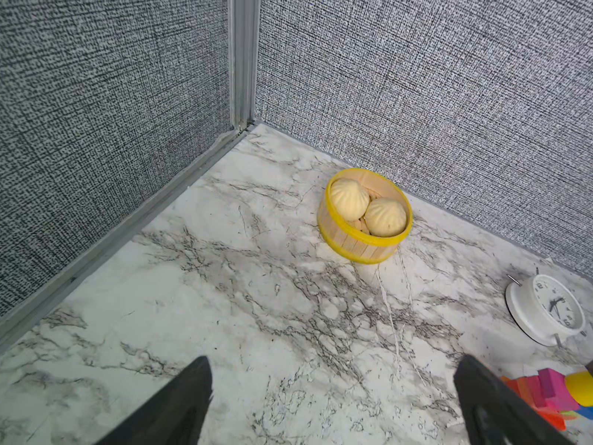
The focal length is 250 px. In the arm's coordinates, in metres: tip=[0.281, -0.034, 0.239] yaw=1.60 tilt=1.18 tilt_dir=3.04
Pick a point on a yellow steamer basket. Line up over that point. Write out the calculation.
Yellow steamer basket: at (362, 247)
Where the gripper would land: (266, 424)
Gap right in the picture ≈ 0.116 m
Gap up in the picture ≈ 0.213 m
Picture right, in the arm's axes = (cos(yaw), sin(yaw)) = (cos(1.60), sin(1.60)) = (-0.029, 1.000)
Picture up, in the arm's axes = (-sin(yaw), cos(yaw)) = (-1.000, -0.029)
Move = gap right · picture right + gap up · picture up = 0.116 · (-0.029, 1.000) + 0.213 · (-1.000, -0.029) = (-0.216, 0.110) m
Target = tip + move = (0.281, -0.034) + (-0.216, 0.110) = (0.065, 0.076) m
Length of the move = √((-0.216)² + 0.110²) = 0.242 m
Lined up before moving (within 0.02 m)? 0.242 ≥ 0.02, so no
